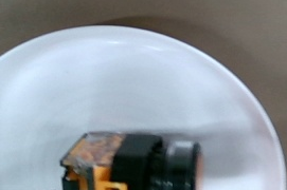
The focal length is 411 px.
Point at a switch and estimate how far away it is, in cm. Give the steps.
Location: (130, 170)
Edges: (64, 173), (198, 173)
Size in pixels = 198 - 64 = 134 px
Physical size ≈ 6.6 cm
Depth = focal length · physical size / size in pixels = 411 · 6.6 / 134 = 20.2 cm
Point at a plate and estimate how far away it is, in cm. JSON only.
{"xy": [2, 119], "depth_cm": 22.3}
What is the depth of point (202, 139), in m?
0.229
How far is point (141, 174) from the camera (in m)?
0.195
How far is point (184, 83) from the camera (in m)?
0.219
